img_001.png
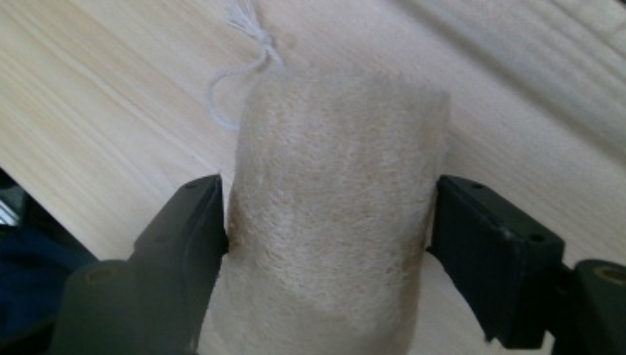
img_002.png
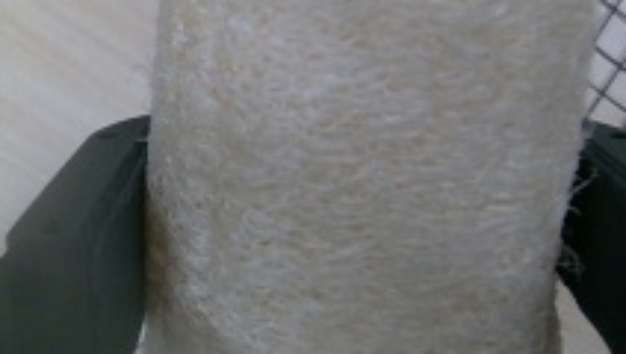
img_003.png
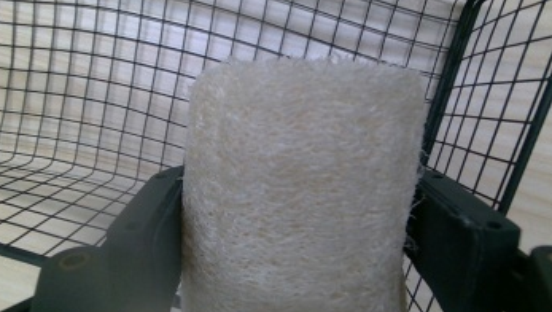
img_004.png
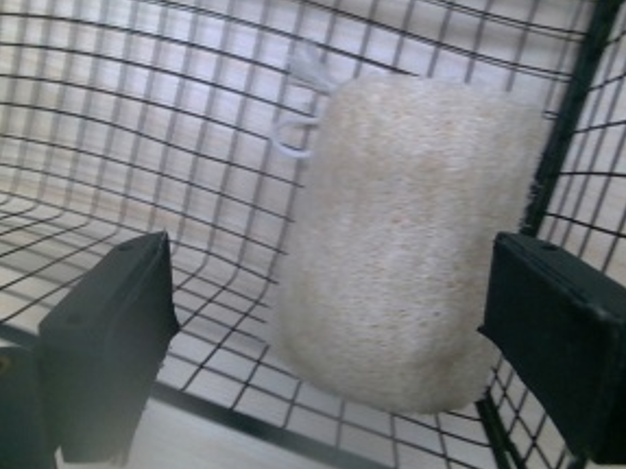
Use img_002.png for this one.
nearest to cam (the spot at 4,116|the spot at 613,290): spot at 613,290
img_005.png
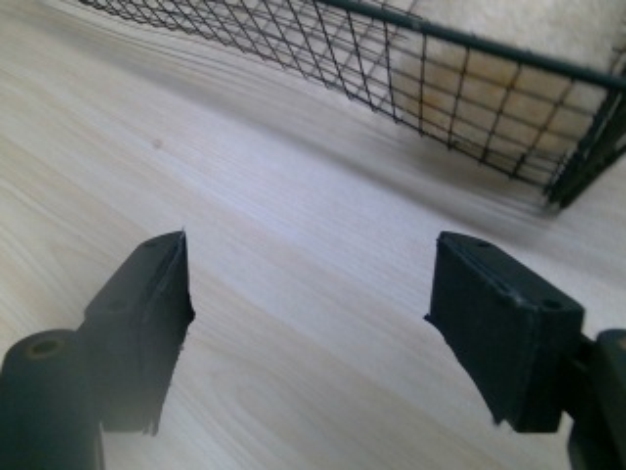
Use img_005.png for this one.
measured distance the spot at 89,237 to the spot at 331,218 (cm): 13.2
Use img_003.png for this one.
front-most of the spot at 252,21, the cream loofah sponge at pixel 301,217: cream loofah sponge at pixel 301,217
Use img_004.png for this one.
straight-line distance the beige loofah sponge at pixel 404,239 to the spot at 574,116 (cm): 9.1
